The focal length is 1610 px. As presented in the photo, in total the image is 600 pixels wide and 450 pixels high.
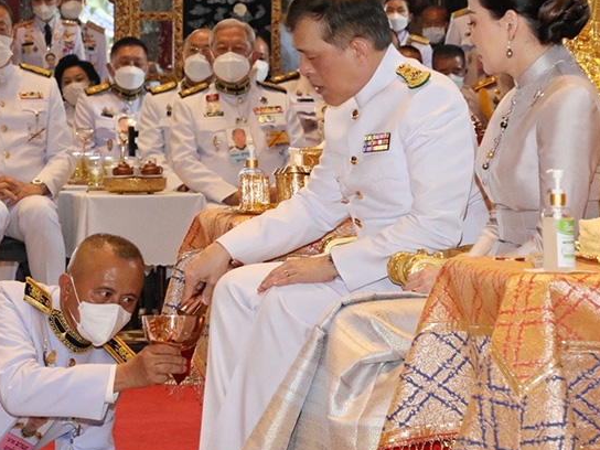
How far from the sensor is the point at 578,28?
12.2 ft

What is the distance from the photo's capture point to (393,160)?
4232 mm

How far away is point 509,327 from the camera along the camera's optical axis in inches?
110

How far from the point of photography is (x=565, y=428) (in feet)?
8.97

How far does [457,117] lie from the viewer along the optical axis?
420cm

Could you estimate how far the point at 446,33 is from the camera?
14378 mm

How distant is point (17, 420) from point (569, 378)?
206cm

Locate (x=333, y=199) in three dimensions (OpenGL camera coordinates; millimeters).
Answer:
(96, 74, -4621)

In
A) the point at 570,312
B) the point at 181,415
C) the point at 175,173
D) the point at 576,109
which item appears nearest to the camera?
the point at 570,312

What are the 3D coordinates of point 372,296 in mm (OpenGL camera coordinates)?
(169, -166, -3779)

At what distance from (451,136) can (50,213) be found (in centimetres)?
470

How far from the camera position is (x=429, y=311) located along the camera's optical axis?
3.11m

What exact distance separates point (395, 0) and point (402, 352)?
9.55m

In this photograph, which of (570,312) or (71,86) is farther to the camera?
(71,86)

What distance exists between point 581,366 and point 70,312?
6.17 feet

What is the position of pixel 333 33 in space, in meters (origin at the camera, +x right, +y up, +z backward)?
(0.09, 0.51, -4.27)

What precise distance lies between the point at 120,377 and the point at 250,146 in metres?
5.28

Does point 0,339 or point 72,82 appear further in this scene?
point 72,82

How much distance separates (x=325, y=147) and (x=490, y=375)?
184 cm

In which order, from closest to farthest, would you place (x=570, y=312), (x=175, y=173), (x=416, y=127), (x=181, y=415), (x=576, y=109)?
(x=570, y=312)
(x=576, y=109)
(x=416, y=127)
(x=181, y=415)
(x=175, y=173)

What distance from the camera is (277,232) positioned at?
4583mm

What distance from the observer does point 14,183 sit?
28.2ft

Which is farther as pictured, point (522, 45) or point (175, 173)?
point (175, 173)
